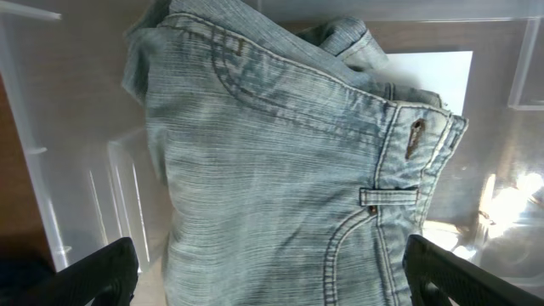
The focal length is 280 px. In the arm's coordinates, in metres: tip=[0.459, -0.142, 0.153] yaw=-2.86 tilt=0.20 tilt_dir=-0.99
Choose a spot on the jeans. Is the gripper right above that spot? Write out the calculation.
Jeans: pixel (301, 149)
Spot straight below the gripper: (280, 166)
Gap right in the picture: about 0.015 m
Gap up in the picture: about 0.011 m
Picture right, in the arm's axes = (cos(yaw), sin(yaw)) = (cos(-2.86), sin(-2.86)) = (-0.961, -0.278)
Picture up, in the arm's axes = (-sin(yaw), cos(yaw)) = (0.278, -0.961)
Move = gap right * picture right + gap up * picture up = 0.015 * (-0.961, -0.278) + 0.011 * (0.278, -0.961) = (-0.011, -0.015) m
New position = tip + move = (0.459, -0.142) + (-0.011, -0.015) = (0.448, -0.157) m
Length of the move = sqrt((-0.011)^2 + (-0.015)^2) = 0.019 m
Lined up (within 0.02 m)? 0.019 < 0.02, so yes
